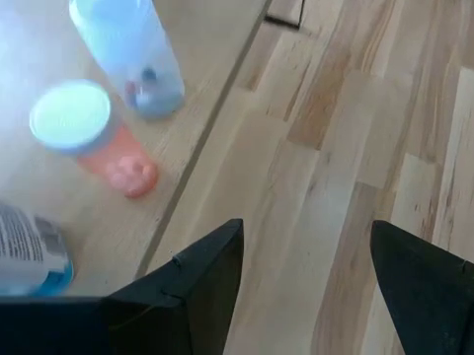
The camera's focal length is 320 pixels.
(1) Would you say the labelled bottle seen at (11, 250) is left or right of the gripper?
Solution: left
